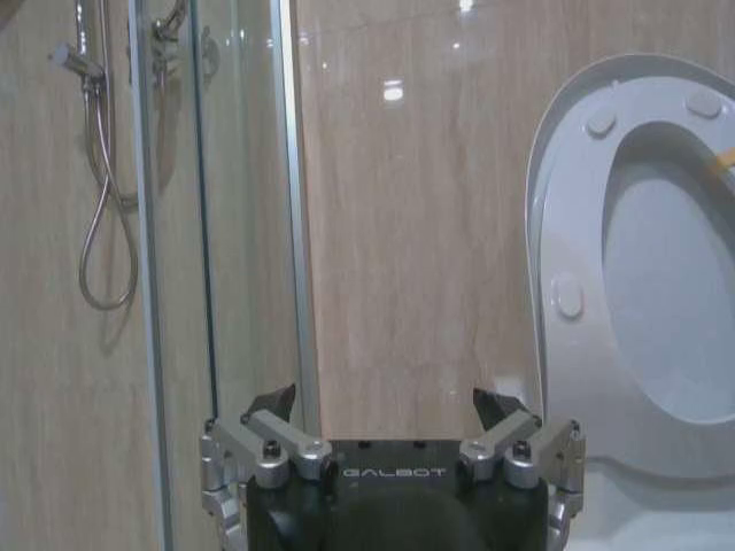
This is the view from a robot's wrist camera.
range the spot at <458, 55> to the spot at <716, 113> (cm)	49.2
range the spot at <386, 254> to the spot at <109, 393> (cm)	72.6
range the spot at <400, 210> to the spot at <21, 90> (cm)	103.0
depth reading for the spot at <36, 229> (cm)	97.3
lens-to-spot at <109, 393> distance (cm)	92.1
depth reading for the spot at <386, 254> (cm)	87.5
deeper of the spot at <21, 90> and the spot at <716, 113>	spot at <21, 90>
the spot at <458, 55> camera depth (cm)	86.7
